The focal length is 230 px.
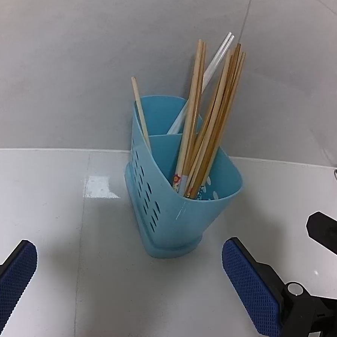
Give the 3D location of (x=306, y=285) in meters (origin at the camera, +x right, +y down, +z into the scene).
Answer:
(0.237, 0.184, 0.297)

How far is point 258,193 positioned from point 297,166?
0.184 metres

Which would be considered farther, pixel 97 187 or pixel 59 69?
pixel 97 187

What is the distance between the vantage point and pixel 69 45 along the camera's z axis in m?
0.243

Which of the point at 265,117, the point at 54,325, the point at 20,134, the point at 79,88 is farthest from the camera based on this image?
the point at 265,117

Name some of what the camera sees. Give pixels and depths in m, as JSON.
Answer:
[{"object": "blue plastic utensil holder", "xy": [170, 204], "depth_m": 0.204}]

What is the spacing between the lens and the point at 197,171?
0.256m

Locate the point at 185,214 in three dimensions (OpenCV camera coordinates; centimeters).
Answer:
(1.5, 4.1, 20.6)

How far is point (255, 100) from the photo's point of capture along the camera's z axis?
0.356m

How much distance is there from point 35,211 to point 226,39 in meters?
0.352

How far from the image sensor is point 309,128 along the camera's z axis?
420mm

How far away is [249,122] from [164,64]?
187 millimetres

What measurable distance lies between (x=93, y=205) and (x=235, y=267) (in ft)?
0.836

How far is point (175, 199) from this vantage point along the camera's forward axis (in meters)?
0.194

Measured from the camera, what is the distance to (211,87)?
0.328 m

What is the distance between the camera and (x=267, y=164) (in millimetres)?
468

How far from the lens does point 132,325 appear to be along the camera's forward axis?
219mm

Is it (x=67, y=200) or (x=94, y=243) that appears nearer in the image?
(x=94, y=243)
